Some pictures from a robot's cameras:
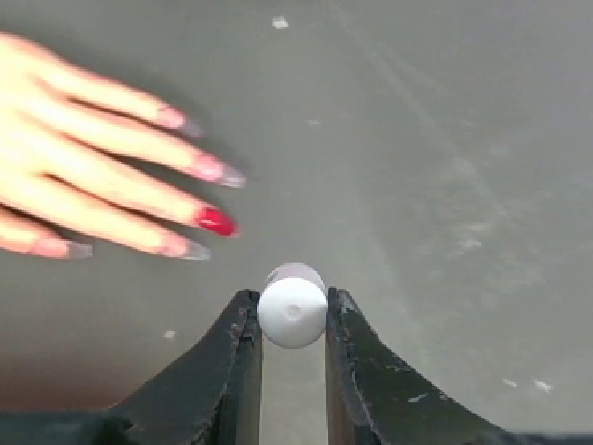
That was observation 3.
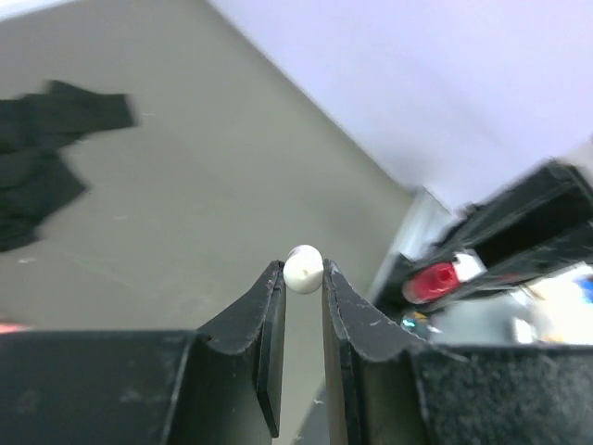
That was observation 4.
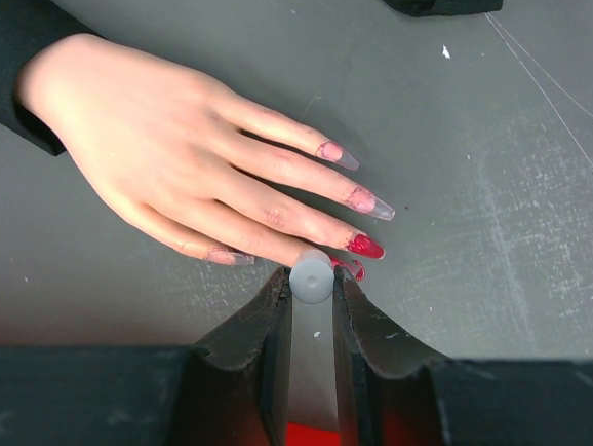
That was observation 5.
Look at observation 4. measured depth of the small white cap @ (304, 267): 128 mm
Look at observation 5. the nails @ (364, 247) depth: 202 mm
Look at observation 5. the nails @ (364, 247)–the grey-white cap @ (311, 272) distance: 83 mm
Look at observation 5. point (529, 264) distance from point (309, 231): 114 mm
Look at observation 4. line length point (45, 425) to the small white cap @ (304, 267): 101 mm
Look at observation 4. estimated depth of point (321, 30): 716 mm
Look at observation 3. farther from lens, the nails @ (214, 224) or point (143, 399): the nails @ (214, 224)
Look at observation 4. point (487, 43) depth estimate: 593 mm
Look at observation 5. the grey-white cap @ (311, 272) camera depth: 125 mm
